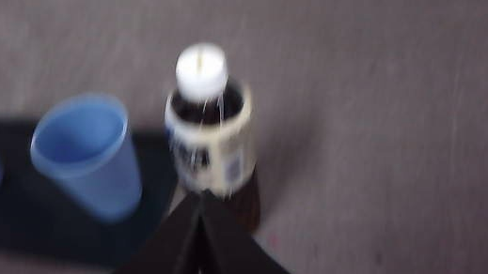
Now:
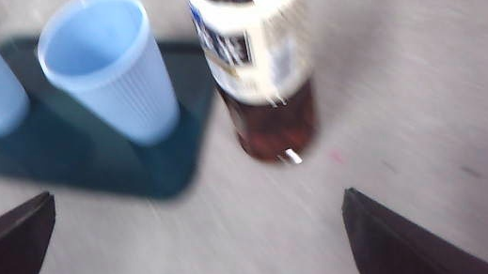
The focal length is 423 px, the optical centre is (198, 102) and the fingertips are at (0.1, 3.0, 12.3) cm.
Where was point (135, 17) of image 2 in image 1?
[117, 119]
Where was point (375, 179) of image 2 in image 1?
[303, 261]
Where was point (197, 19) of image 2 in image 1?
[172, 133]
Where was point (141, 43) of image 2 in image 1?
[119, 143]
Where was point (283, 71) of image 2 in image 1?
[231, 176]
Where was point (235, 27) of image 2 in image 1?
[199, 144]
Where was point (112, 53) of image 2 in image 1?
[93, 147]
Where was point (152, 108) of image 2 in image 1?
[120, 193]
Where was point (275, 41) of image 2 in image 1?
[226, 155]
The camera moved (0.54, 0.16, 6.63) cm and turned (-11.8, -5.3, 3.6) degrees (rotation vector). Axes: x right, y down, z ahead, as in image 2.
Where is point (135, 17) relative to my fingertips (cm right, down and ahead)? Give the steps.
Match in image 1: (117, 119)
Lens distortion: small, but the shift is too small to rely on once the turn is undone
Depth ≈ 31.9 cm
Right of the camera = (x − centre x) × depth ÷ focal length = (135 − 198) × 31.9 ÷ 423 = -4.8 cm
Down from the camera = (y − centre y) × depth ÷ focal length = (17 − 102) × 31.9 ÷ 423 = -6.4 cm
Offset = (right, down, depth) − fingertips = (-4.8, -6.4, 31.9) − (0.1, 3.0, 12.3) = (-4.9, -9.4, 19.6) cm
Between the fingers? no
